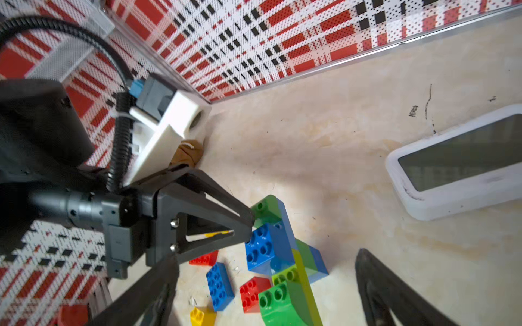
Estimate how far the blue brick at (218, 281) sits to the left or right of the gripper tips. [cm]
Should be 8 cm left.
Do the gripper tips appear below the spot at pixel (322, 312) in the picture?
No.
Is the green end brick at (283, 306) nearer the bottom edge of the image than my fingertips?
Yes.
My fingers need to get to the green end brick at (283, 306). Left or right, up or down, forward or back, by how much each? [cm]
The move is 2 cm right, 7 cm down and 2 cm forward.
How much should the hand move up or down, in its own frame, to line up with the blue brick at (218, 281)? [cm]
I'd say 24 cm down.
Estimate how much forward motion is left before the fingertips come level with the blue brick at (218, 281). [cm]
About 14 cm.
